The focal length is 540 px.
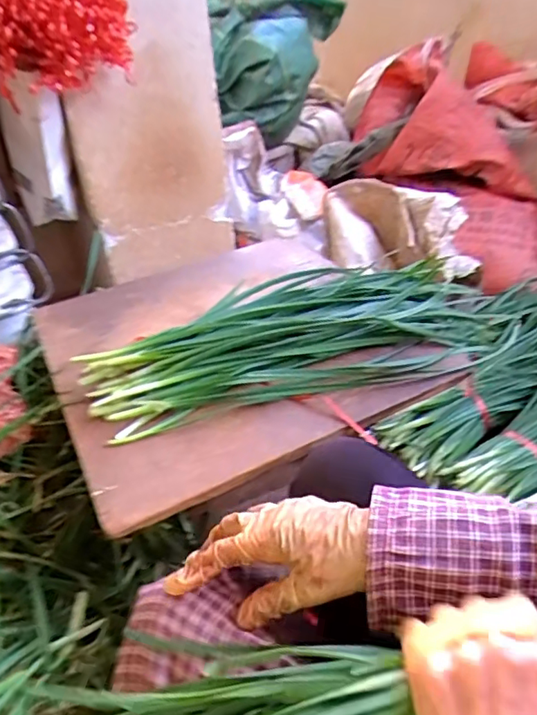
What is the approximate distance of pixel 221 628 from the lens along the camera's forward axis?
380 millimetres

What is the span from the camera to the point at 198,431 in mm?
535

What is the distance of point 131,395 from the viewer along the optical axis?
55.6 centimetres

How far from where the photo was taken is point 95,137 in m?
0.855

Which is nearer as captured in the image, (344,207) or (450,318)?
(450,318)

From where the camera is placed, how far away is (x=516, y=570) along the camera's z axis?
334 millimetres

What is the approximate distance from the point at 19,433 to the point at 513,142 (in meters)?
1.236

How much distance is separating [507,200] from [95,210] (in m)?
0.923

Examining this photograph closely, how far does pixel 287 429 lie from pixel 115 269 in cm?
58.1

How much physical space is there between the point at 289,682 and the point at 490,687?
0.380ft

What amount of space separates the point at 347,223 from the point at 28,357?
2.135 feet

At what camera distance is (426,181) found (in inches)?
50.86

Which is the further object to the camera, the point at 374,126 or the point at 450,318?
the point at 374,126

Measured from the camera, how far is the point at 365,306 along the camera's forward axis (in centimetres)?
65.1

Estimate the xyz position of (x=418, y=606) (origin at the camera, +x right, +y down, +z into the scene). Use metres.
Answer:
(0.098, 0.163, 0.352)

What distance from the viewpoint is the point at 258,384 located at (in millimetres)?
568

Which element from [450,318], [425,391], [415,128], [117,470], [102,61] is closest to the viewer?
[117,470]

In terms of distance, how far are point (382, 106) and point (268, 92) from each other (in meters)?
0.297

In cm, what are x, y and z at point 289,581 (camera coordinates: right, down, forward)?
(1.5, 15.4, 36.9)

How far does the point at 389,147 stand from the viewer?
1320mm

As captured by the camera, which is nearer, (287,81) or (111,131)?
(111,131)

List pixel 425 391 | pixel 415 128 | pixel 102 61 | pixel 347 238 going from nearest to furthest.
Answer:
pixel 425 391 < pixel 102 61 < pixel 347 238 < pixel 415 128

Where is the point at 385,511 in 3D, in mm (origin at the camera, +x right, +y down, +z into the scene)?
(80, 105, 367)
